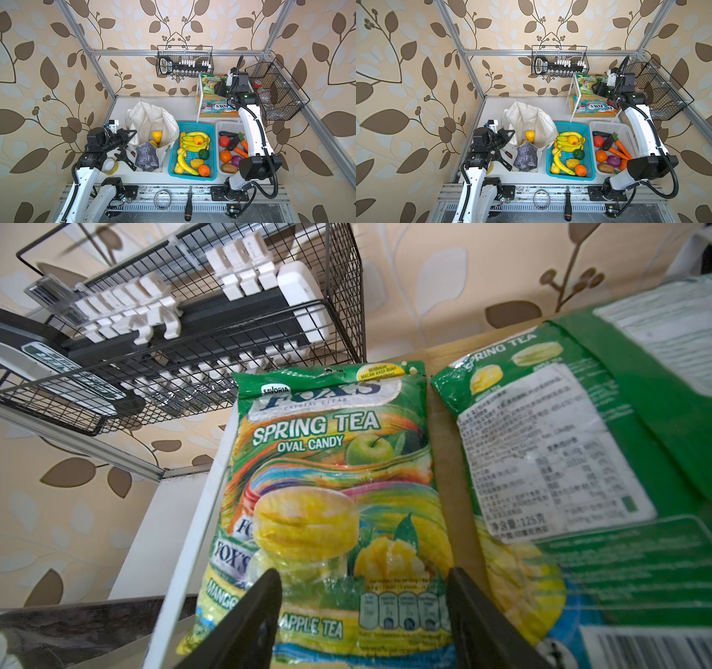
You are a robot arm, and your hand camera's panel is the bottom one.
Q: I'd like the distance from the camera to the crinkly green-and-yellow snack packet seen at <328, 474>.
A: Its depth is about 12.3 centimeters.
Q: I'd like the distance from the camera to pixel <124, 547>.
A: Its depth is about 71.7 centimeters.
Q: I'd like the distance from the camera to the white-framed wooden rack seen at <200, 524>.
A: Its depth is about 14.3 centimeters.
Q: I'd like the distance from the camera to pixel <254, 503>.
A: Its depth is about 12.2 centimeters.
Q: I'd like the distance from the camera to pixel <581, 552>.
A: Its depth is about 8.1 centimeters.
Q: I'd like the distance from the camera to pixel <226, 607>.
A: Its depth is about 10.9 centimeters.
